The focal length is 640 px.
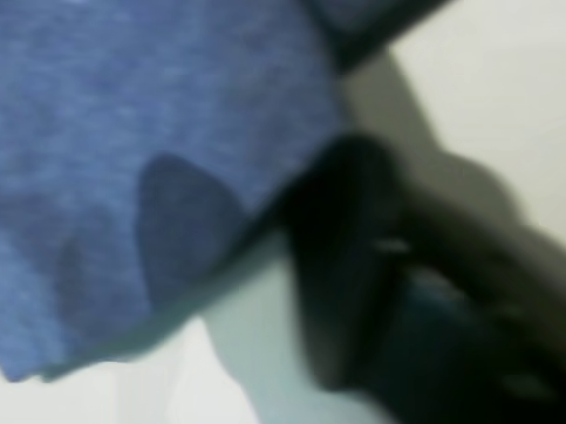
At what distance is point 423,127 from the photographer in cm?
9.6

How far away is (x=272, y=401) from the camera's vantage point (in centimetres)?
12.9

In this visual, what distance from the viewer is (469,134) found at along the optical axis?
9.6 centimetres

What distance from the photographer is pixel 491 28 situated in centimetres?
9.3

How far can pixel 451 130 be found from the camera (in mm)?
96
